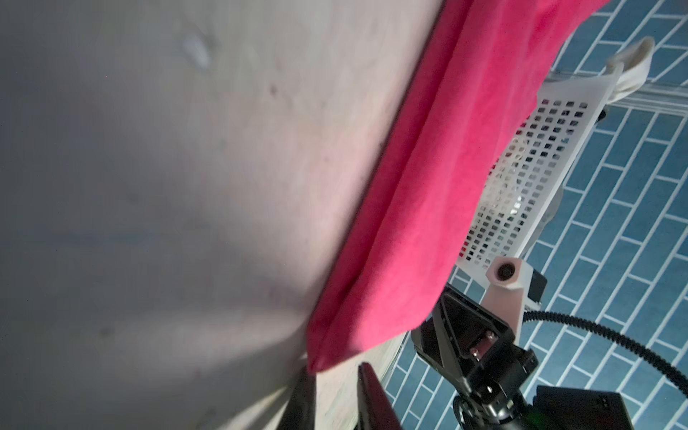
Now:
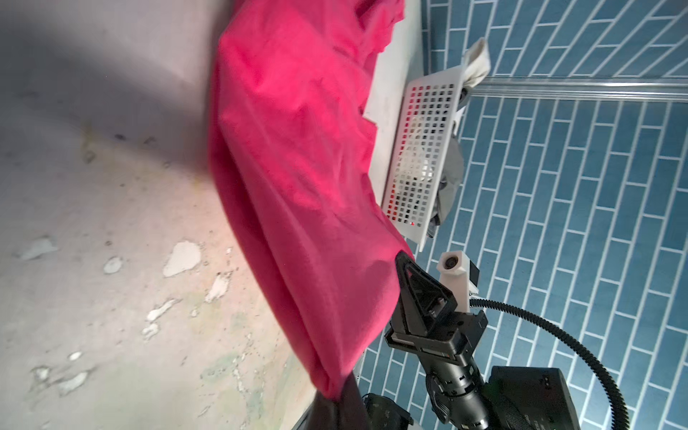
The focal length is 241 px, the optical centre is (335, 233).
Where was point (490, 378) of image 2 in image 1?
moved
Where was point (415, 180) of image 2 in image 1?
[500, 216]
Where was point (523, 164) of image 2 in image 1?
[639, 202]
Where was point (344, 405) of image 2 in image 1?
on the gripper
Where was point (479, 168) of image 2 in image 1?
[575, 196]
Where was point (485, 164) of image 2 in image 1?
[583, 192]
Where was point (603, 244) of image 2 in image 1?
out of view
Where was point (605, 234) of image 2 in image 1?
out of view
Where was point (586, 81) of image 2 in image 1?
out of view
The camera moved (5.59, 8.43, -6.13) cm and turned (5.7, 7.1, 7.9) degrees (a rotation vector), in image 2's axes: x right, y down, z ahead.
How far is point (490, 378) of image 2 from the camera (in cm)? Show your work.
Match in image 1: it moved, so can't triangulate
Estimated depth ≈ 25.3 cm
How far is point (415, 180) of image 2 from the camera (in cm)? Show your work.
Match in image 1: (500, 216)
Lens distortion: small
With the camera's turn undone = (500, 216) rotated by (-5.7, -7.1, -7.9) degrees = (457, 221)
Parallax in x = 457 − 415 = 42 px
Pixels from centre = 457 − 335 = 122 px
Depth = (focal length × move right − pixels from centre × move ahead) ÷ parallax = (241 × 5.59 − 122 × (-6.13)) ÷ 42 = (1347.19 − (-747.86)) ÷ 42 = 2095.05 ÷ 42 = 49.9 cm
